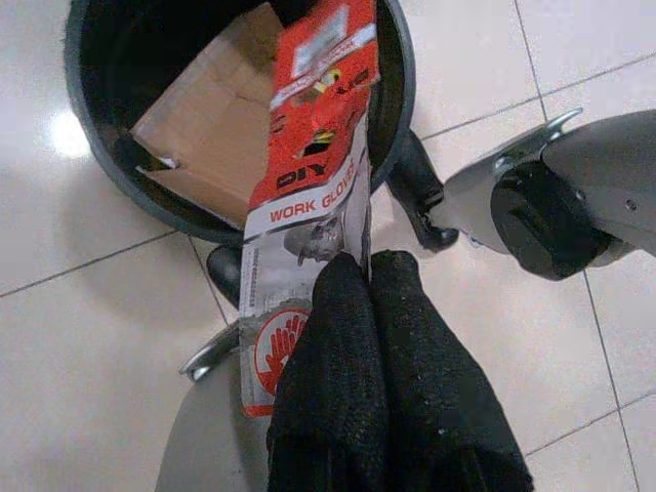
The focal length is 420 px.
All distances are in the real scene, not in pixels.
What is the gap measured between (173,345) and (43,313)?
165 millimetres

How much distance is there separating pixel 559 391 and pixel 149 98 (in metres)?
0.752

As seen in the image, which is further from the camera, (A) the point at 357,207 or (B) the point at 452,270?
(B) the point at 452,270

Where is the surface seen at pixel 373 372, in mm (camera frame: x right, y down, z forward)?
(6, 19, 62)

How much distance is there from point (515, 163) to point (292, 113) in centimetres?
21.1

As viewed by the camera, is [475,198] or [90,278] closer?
[475,198]

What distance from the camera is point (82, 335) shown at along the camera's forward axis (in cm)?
53.3

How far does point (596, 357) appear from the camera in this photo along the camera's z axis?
0.718 m

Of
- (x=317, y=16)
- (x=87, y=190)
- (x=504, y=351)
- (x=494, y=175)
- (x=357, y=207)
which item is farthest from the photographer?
(x=504, y=351)

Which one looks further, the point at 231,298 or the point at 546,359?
the point at 546,359

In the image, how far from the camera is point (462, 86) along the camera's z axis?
0.601 m

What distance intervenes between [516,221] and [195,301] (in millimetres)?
421

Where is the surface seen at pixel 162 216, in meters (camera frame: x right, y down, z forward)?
(-0.125, -0.021, 0.301)

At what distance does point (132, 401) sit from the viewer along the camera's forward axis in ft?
1.818

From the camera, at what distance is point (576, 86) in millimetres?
646

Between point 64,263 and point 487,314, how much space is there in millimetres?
599

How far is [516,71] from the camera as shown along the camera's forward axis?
61.9cm

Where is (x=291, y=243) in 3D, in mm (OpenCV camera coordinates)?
(-13, -1, 124)

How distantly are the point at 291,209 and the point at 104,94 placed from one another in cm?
27.6

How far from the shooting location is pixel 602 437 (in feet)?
2.499

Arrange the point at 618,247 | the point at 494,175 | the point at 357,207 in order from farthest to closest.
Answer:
the point at 494,175 > the point at 618,247 > the point at 357,207

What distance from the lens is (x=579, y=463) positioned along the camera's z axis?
75.6cm

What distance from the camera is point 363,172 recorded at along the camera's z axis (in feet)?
0.377
